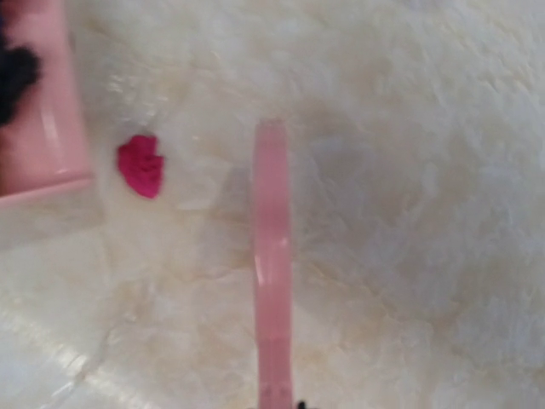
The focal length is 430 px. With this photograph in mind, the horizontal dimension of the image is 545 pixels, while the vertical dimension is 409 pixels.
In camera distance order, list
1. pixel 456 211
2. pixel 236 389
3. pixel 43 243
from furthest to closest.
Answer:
1. pixel 456 211
2. pixel 236 389
3. pixel 43 243

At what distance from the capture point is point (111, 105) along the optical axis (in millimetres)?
242

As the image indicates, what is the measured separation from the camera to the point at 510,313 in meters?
0.34

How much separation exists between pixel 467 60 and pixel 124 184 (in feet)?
0.91

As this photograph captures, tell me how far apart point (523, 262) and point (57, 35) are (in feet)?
1.26

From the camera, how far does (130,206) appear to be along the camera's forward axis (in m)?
0.25

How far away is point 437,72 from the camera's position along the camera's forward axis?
314mm

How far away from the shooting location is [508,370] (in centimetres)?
34.6

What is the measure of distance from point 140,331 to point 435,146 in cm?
24.4

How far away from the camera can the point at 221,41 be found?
0.26m

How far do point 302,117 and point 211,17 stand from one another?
0.09 meters

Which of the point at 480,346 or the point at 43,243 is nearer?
the point at 43,243

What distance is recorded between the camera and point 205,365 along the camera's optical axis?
261mm

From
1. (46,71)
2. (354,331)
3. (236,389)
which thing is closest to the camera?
(46,71)

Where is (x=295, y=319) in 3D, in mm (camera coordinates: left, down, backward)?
(-18, 76, -280)

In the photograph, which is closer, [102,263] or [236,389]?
[102,263]

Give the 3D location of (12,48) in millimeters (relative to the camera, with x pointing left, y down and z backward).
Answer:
(110, -67, -164)

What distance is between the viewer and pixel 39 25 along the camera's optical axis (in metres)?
0.18

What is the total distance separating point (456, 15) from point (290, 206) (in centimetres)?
21.3

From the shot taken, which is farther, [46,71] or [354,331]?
[354,331]

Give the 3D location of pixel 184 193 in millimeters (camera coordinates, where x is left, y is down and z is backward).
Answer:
(50, -7, -256)

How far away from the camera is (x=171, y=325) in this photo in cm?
25.4

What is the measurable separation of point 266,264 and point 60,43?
0.569 feet
